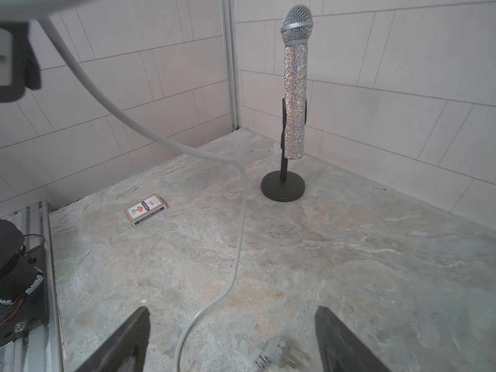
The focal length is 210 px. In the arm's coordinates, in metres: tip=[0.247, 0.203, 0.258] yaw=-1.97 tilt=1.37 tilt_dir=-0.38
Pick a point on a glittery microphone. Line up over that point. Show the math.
Glittery microphone: at (297, 26)
Where the gripper would land: below the picture
Error right in the picture ≈ 0.108 m
Error up in the picture ≈ 0.366 m
Picture right, in the arm's axes = (cos(yaw), sin(yaw)) = (cos(-1.97), sin(-1.97)) = (-0.389, -0.921)
Picture up, in the arm's axes = (-sin(yaw), cos(yaw)) = (0.921, -0.389)
Move = error right × picture right + error up × picture up = 0.108 × (-0.389, -0.921) + 0.366 × (0.921, -0.389) = (0.295, -0.242) m
New position = tip + move = (0.247, 0.203) + (0.295, -0.242) = (0.542, -0.039) m
Length of the move = √(0.295² + (-0.242)²) = 0.382 m
Lined up before the move (within 0.02 m)? 0.382 ≥ 0.02, so no
